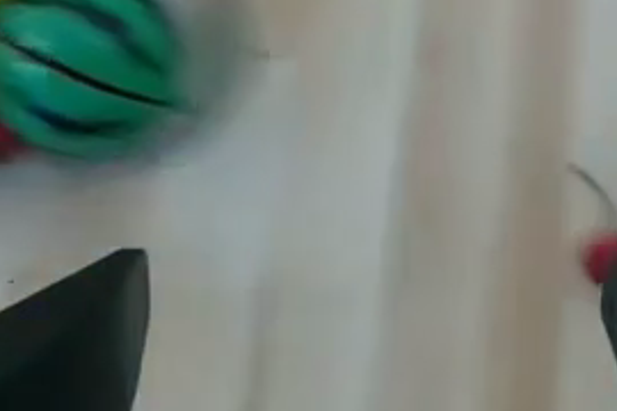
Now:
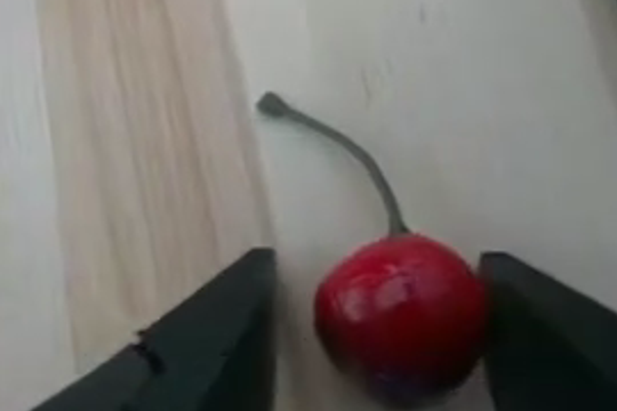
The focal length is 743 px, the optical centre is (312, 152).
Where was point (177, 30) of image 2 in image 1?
[557, 129]
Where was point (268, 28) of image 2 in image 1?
[588, 140]
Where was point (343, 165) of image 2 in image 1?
[599, 202]
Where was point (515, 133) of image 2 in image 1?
out of view
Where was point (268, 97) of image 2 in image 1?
[582, 167]
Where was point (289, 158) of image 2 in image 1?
[582, 192]
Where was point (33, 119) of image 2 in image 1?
[501, 144]
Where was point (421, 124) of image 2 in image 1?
out of view
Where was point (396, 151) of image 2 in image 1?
out of view
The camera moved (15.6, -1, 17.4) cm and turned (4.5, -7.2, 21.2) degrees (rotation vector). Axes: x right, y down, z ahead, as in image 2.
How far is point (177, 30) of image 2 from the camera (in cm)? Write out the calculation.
Match in image 1: (557, 129)
Lens distortion: small
With the camera's turn undone = (557, 129) rotated by (-4.5, 7.2, -21.2) degrees = (646, 78)
Parallax in x = 646 - 177 = 469 px
Pixels from centre = 646 - 312 = 334 px
Depth = (focal length * move right - pixels from centre * move ahead) / parallax = (743 * 15.6 - 334 * 17.4) / 469 = (11590.8 - 5811.6) / 469 = 5779.2 / 469 = 12.3 cm
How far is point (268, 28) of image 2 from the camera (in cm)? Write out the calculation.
Match in image 1: (588, 140)
Lens distortion: small
With the camera's turn undone = (588, 140) rotated by (-4.5, 7.2, -21.2) degrees = (683, 76)
Parallax in x = 683 - 268 = 415 px
Pixels from centre = 683 - 312 = 371 px
Depth = (focal length * move right - pixels from centre * move ahead) / parallax = (743 * 15.6 - 371 * 17.4) / 415 = (11590.8 - 6455.4) / 415 = 5135.4 / 415 = 12.4 cm
